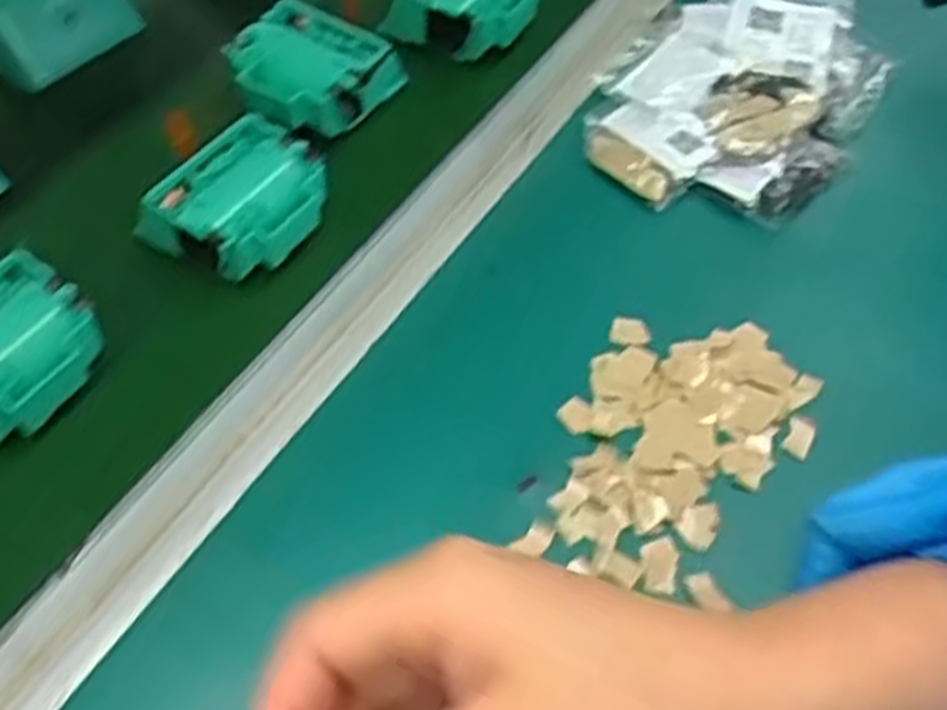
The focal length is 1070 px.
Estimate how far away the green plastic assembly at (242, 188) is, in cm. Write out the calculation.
Edges: (180, 257), (303, 139)
Real span ~ 8.3 cm
Span in pixels = sqrt((303 - 180)**2 + (257 - 139)**2) = 170 px
Depth = focal length * real span / span in pixels = 1070 * 8.3 / 170 = 52.2 cm
